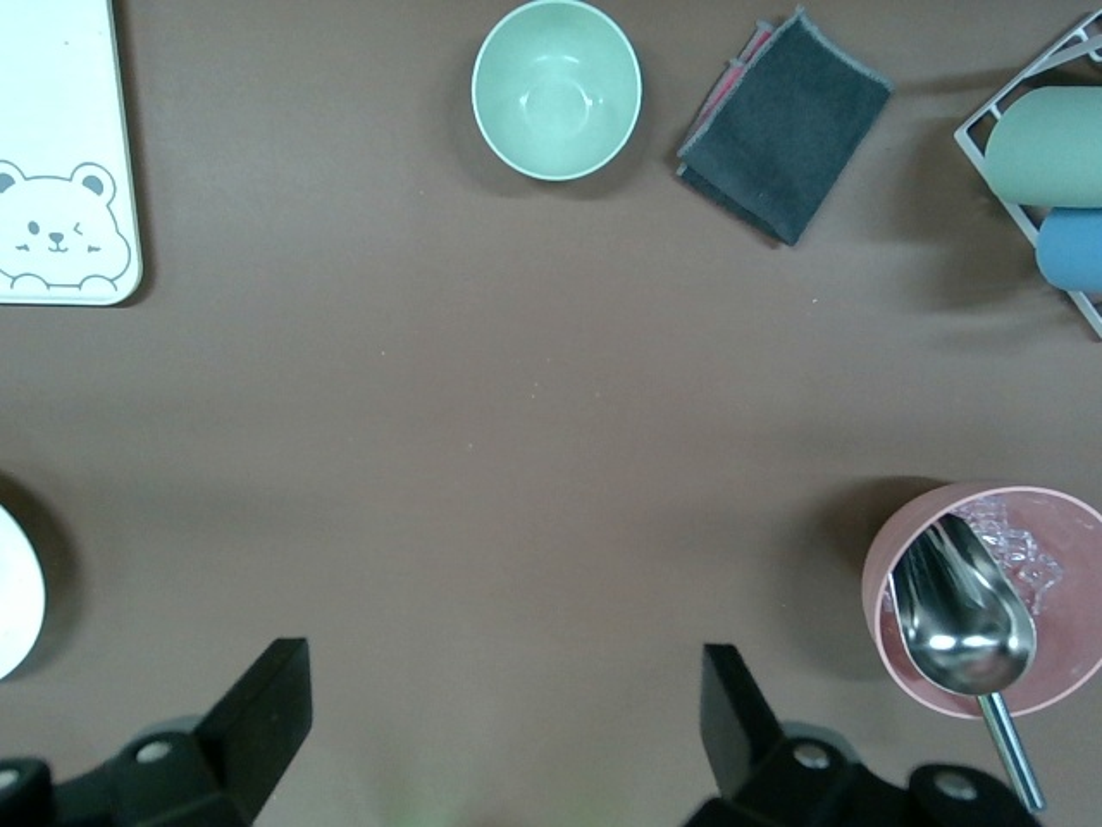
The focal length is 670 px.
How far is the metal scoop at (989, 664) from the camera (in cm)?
51.2
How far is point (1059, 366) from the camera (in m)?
0.557
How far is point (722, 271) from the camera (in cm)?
54.3
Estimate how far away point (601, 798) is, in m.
0.644
